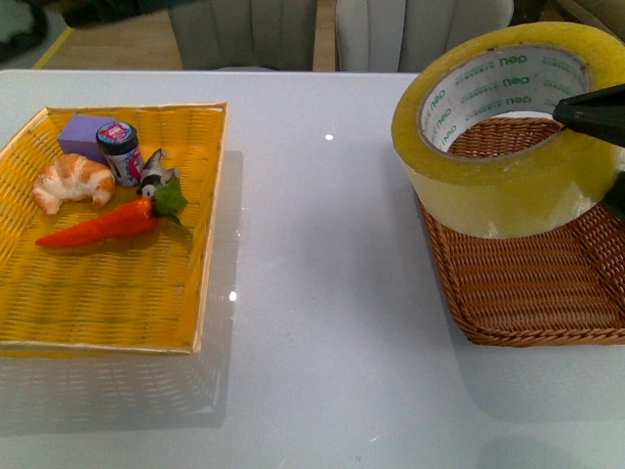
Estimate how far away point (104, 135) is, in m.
0.495
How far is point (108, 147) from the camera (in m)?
0.502
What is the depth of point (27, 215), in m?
0.514
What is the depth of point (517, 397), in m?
0.397
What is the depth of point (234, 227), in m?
0.524
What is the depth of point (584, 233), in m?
0.495
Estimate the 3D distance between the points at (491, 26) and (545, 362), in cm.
35.0
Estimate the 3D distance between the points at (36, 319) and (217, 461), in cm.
26.6
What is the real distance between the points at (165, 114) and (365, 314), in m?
0.437
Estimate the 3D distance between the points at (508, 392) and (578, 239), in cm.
23.3
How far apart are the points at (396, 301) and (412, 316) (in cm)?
2.5
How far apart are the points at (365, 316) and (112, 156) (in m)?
0.396
